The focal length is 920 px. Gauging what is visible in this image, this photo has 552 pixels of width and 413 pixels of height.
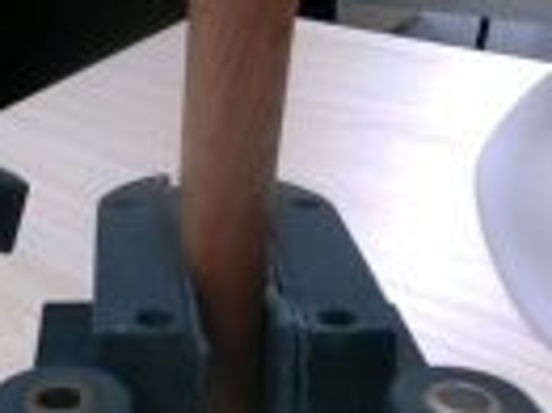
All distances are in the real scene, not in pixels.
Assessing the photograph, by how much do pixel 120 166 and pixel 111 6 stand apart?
47.08 inches

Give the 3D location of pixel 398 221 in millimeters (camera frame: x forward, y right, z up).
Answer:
(438, 54, -7)

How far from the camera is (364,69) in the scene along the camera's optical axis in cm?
59.0

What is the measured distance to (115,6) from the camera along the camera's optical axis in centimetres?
163.0

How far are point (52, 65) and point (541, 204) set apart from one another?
1518 mm

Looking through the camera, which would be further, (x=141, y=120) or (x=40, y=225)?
(x=141, y=120)

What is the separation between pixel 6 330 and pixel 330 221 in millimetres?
321

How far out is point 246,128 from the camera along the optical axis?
0.282ft

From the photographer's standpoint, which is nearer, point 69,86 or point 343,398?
point 343,398

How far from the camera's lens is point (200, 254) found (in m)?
0.090

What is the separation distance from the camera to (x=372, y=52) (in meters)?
0.609

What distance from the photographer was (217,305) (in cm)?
9.1

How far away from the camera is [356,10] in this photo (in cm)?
190.7

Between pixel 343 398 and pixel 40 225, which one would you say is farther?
pixel 40 225

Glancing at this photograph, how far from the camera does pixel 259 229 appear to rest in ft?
0.295

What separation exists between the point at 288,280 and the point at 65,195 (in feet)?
1.377

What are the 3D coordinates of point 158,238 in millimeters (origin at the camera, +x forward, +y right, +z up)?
(95, -12, -3)

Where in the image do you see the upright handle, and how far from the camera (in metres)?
(250,10), 0.082 metres
